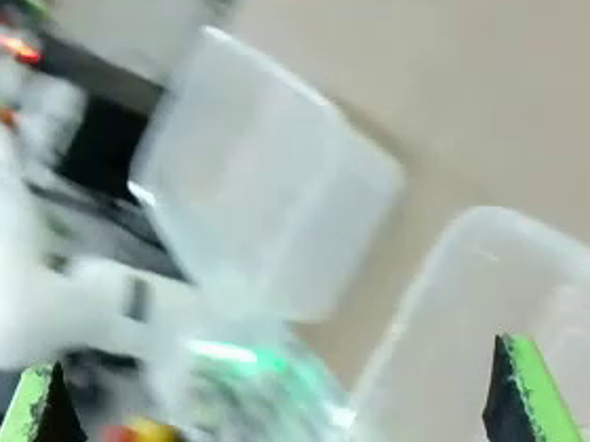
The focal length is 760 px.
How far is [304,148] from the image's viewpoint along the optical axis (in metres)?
0.810

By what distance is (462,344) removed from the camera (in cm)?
56.7

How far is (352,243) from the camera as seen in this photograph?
2.318 ft

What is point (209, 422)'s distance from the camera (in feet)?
3.209

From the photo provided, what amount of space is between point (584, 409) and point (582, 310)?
0.220 feet

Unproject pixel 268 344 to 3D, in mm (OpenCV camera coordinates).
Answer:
(-34, 162, 995)

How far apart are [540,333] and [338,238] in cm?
25.8

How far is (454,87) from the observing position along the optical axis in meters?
0.656

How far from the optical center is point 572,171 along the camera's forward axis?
1.736ft

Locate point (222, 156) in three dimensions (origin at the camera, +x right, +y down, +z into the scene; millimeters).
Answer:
(-91, -80, 951)

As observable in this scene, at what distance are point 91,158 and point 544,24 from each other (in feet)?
5.577

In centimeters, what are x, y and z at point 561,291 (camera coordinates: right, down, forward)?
(18.5, 5.0, 50.8)

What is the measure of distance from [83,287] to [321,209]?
12.35 inches

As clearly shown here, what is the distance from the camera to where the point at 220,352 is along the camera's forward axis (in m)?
0.975

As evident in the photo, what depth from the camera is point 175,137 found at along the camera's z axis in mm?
1085

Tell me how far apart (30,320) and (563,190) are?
56.9 cm

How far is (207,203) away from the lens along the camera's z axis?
0.950 metres
